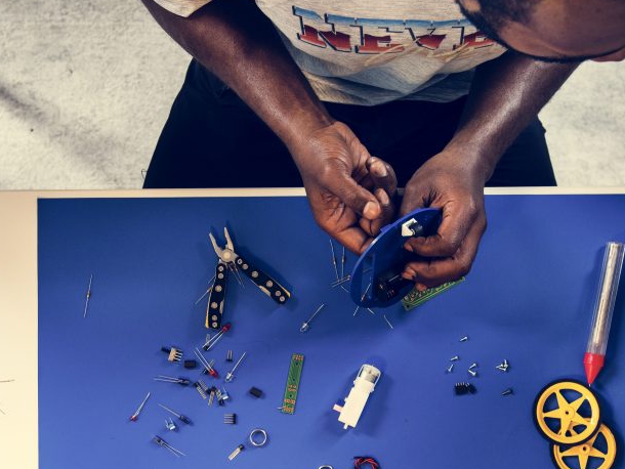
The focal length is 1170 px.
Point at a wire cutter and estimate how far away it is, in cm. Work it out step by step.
Pixel: (243, 267)
Edge pixels: (216, 268), (284, 304)
Span in the image = sqrt((284 - 216)^2 + (304 - 268)^2) = 77 px
Actual span: about 8.0 cm
Depth = focal length * actual span / span in the image = 1170 * 8.0 / 77 = 121.6 cm
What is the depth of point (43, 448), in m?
1.223
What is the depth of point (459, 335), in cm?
121.9
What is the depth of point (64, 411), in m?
1.225
